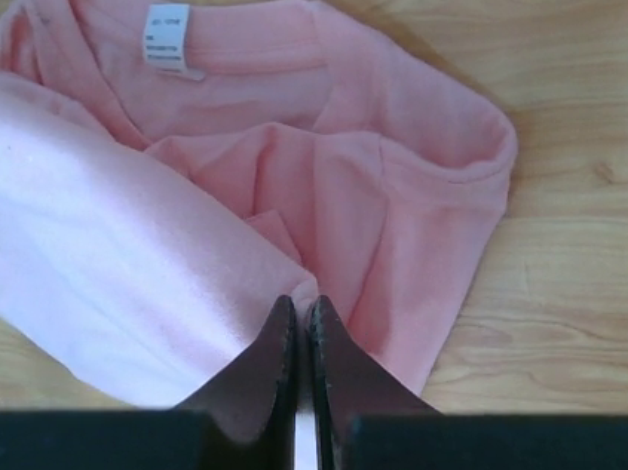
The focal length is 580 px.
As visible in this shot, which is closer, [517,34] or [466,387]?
[517,34]

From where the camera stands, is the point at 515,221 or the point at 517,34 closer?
the point at 517,34

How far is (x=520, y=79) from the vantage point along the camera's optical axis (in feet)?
0.66

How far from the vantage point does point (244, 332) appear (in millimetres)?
153

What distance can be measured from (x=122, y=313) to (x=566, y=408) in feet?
0.59

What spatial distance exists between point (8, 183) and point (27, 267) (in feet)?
0.17

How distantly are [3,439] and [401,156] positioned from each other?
19.3cm

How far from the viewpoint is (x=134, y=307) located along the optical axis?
6.99 inches

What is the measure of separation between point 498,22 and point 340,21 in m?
0.06

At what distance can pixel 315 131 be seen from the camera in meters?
0.23

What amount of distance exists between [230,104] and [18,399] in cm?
35.2

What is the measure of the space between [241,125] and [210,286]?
116 mm

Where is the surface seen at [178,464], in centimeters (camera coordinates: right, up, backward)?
(-0.8, -1.3, -3.2)

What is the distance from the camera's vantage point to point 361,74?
8.64 inches

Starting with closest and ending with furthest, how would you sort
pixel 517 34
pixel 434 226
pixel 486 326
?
pixel 517 34 < pixel 434 226 < pixel 486 326

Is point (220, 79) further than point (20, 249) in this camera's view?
Yes

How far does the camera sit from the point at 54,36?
0.944 ft

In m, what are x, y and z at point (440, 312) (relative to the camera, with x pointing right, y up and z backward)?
(0.050, -0.031, -0.228)

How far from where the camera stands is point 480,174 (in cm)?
20.3

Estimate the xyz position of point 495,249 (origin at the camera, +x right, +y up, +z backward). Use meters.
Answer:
(0.072, -0.006, -0.228)

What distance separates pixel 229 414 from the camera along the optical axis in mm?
75

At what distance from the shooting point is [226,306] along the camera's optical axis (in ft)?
0.51

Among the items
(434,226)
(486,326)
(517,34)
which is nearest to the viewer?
(517,34)
